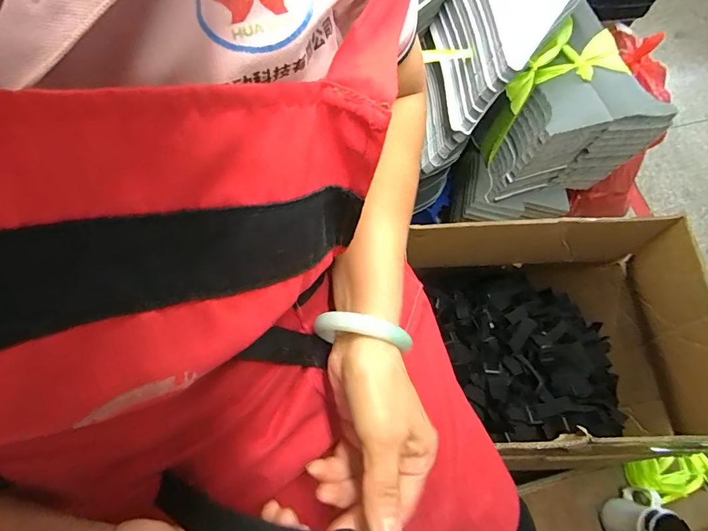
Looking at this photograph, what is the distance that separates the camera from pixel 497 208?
870 mm

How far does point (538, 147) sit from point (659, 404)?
1.700 ft

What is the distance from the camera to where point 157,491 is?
256 mm

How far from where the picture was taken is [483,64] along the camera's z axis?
54.0 cm

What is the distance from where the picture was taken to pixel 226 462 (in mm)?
288

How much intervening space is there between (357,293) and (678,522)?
2.574 ft

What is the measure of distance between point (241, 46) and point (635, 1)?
1.168 m

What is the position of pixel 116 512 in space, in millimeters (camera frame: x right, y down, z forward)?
(-144, 150, 242)

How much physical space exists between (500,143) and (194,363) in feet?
2.617

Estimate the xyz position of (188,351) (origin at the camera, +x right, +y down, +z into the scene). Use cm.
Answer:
(-7.7, 4.0, 18.8)

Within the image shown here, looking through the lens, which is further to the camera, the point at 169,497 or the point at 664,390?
the point at 664,390

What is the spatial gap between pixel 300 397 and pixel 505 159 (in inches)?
27.41

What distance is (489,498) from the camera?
1.213 ft

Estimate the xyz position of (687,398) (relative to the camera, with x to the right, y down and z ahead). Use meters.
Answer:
(0.533, 0.215, 0.673)

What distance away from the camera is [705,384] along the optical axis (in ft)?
2.092

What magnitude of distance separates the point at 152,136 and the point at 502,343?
719 millimetres

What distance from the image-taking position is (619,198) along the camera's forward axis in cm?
96.2

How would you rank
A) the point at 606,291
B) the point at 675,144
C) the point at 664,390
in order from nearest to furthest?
the point at 664,390, the point at 606,291, the point at 675,144

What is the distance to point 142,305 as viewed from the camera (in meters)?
0.177

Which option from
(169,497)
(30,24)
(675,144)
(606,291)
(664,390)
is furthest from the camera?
(675,144)

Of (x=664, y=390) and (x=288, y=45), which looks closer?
(x=288, y=45)

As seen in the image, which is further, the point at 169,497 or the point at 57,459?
the point at 169,497

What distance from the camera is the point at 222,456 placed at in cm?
28.5
